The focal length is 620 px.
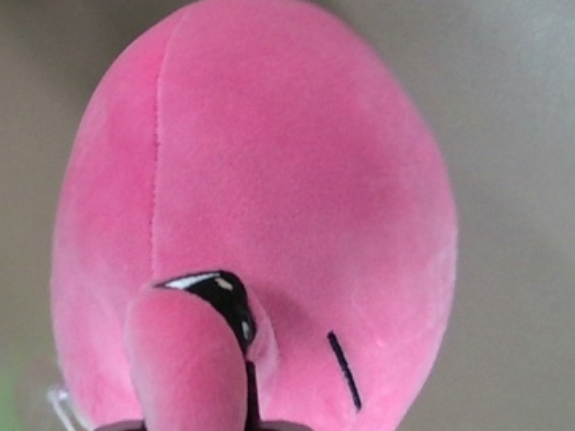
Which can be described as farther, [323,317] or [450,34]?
[450,34]

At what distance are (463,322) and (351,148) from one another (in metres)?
0.227

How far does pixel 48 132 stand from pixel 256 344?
0.397 meters

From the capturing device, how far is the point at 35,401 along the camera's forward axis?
580 millimetres

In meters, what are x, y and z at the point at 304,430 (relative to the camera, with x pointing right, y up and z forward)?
(0.003, -0.044, 0.131)

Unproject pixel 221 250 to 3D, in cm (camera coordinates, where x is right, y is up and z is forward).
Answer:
(-2.0, -1.0, 18.4)

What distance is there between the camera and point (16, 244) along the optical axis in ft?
1.712

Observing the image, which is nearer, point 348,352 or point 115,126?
point 348,352

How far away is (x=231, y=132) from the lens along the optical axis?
0.237m

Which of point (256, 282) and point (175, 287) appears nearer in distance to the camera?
point (175, 287)

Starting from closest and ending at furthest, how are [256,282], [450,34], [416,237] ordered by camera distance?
[256,282], [416,237], [450,34]

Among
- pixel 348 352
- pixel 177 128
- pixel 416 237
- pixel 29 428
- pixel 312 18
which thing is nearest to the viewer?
pixel 348 352

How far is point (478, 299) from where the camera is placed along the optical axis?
436mm

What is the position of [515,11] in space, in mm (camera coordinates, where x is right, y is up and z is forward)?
(136, 122, 367)

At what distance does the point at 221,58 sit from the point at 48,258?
1.063 ft

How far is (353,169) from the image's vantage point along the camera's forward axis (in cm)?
26.2

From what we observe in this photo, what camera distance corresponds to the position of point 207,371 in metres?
0.116

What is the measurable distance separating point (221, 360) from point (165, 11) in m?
0.353

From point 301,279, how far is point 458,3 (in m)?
0.259

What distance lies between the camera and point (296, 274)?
7.27 inches

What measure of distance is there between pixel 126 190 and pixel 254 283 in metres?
0.083

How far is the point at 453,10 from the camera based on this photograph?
37.5 cm

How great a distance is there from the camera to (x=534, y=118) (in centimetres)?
38.6
